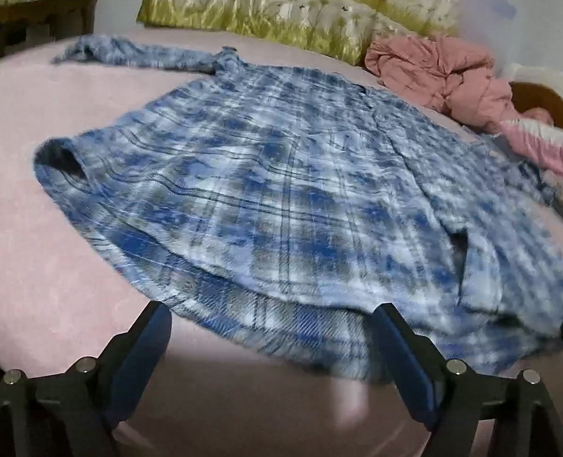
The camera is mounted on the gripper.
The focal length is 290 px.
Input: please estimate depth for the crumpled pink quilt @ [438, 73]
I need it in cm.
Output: 95.5
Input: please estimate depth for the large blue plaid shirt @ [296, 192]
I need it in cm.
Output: 19.7
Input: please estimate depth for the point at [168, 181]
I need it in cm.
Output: 16.8
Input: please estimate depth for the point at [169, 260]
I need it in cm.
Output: 12.7
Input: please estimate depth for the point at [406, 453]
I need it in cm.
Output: 8.5
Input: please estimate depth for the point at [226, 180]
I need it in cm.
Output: 18.4
